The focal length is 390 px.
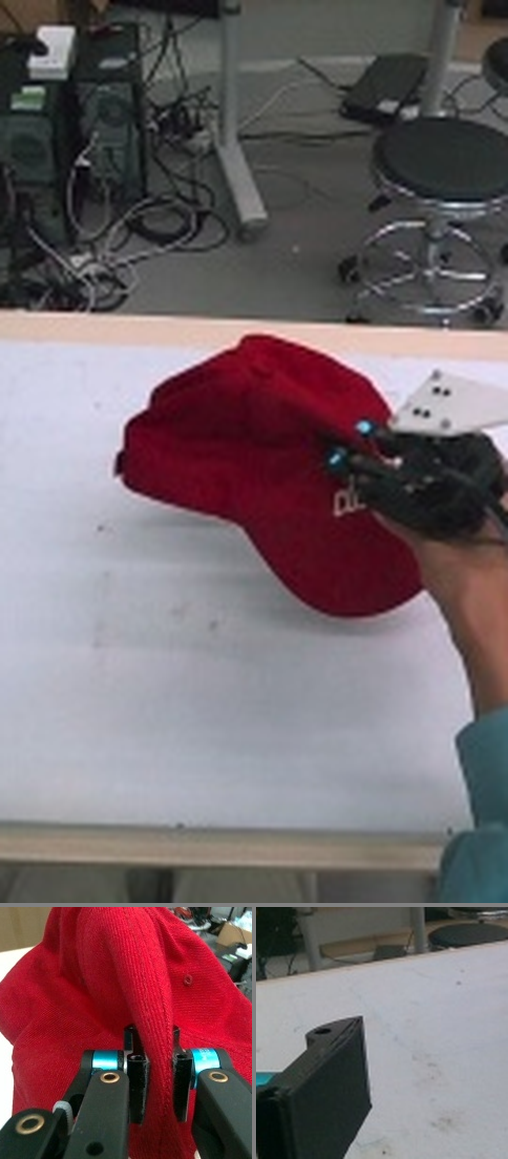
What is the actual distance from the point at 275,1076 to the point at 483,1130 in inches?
5.57

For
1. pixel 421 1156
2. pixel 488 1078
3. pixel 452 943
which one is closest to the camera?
pixel 421 1156

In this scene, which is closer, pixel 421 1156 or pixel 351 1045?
pixel 351 1045

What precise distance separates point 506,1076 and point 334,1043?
168 millimetres

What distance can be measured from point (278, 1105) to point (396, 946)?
2.600 m

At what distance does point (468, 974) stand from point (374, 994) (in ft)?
0.321

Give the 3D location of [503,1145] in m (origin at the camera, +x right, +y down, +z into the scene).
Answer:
(0.058, 0.054, 0.183)

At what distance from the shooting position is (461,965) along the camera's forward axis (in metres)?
0.417

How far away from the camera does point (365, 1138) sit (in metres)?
0.204

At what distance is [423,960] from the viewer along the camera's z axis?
44.3 centimetres

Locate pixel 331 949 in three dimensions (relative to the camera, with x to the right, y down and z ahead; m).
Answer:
(-0.306, -0.531, 2.627)

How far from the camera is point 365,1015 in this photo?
33.1 cm

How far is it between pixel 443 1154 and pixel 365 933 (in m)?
1.924

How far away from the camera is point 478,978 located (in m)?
0.378

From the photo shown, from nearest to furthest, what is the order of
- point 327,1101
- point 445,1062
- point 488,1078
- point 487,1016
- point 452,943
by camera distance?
point 327,1101, point 488,1078, point 445,1062, point 487,1016, point 452,943

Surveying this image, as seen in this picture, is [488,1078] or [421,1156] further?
[488,1078]

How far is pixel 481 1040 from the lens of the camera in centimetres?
27.3

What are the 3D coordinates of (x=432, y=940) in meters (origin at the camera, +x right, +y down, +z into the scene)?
(0.178, -0.325, 1.376)

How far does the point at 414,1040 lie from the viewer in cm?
28.5

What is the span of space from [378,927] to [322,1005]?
176.0 cm

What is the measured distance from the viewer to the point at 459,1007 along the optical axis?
32.4 cm

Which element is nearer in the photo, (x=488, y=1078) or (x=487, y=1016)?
(x=488, y=1078)

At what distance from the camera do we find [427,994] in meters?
0.356
